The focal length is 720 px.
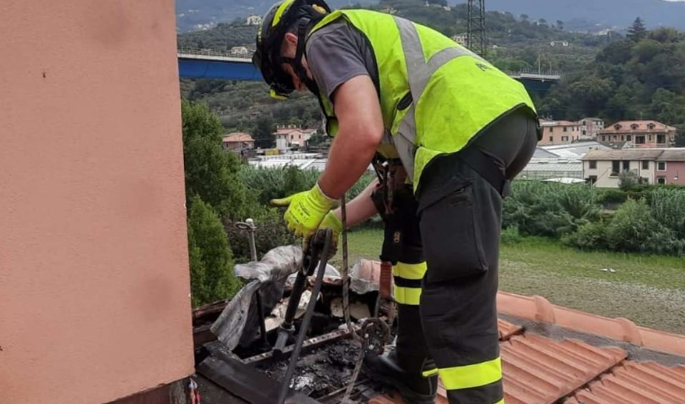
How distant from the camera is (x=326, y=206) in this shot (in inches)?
89.4

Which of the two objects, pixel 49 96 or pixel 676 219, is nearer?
pixel 49 96

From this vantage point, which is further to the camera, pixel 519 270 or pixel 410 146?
pixel 519 270

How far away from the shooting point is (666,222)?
29803 mm

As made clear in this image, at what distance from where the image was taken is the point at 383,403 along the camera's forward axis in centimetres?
266

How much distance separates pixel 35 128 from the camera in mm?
1792

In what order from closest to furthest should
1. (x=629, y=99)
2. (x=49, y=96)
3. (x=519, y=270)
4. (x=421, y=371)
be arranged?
(x=49, y=96) < (x=421, y=371) < (x=519, y=270) < (x=629, y=99)

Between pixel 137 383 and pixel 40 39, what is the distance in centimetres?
98

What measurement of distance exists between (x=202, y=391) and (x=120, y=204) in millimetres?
731

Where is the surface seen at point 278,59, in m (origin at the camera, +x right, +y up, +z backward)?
(-0.21, 0.46, -2.34)

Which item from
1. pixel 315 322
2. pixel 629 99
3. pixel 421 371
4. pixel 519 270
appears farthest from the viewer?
pixel 629 99

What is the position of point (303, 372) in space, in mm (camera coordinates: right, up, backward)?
(-152, -666, -2794)

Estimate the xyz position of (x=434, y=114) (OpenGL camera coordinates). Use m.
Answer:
(0.26, 0.24, -2.01)

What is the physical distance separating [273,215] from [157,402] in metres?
21.4

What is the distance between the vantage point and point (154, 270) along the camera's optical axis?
207 centimetres

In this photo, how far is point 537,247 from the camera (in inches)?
1260

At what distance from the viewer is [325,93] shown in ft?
6.92

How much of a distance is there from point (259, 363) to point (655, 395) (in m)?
1.90

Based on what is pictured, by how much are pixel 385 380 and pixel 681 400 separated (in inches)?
60.8

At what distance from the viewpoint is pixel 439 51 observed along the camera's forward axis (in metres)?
2.11

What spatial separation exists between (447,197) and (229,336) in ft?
4.01

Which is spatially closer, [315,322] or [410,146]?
[410,146]

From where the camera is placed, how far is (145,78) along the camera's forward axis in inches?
78.9
